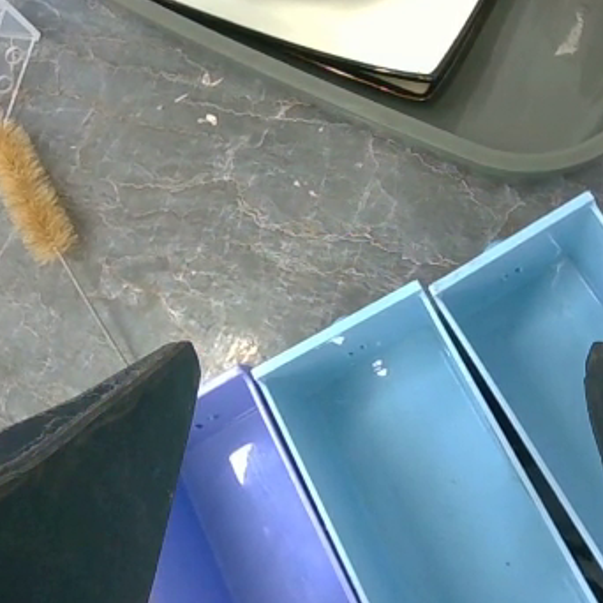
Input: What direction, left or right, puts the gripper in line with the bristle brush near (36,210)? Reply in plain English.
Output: From the hand's current position, the bristle brush near (36,210) is to the left.
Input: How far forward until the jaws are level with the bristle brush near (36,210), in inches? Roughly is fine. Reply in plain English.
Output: The approach-axis offset between the TCP and the bristle brush near (36,210) is 7 inches.
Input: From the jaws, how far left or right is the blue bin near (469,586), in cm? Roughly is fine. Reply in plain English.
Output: Relative to the jaws, the side-to-side position of the blue bin near (469,586) is 3 centimetres to the right.
